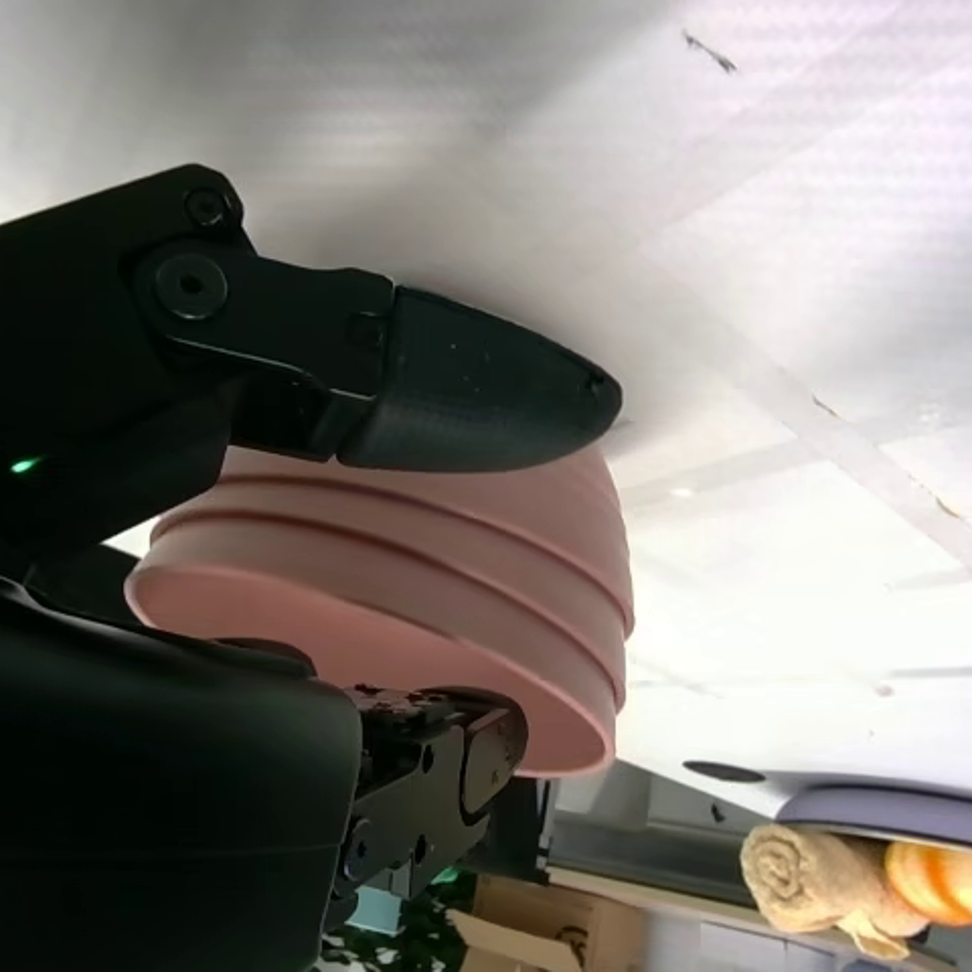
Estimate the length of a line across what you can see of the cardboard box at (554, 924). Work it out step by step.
True size ≈ 46.2 cm
Edges: (454, 924), (644, 924)
Apparent size = 644 - 454 = 190 px
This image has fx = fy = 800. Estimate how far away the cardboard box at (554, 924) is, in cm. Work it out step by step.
Distance = focal length × true size / apparent size = 800 × 46.2 / 190 = 194.5 cm
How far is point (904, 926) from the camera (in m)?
0.532
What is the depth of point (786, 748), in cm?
47.8
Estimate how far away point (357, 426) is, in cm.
10.9
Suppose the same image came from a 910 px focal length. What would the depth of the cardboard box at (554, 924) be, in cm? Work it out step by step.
Distance = focal length × true size / apparent size = 910 × 46.2 / 190 = 221.3 cm
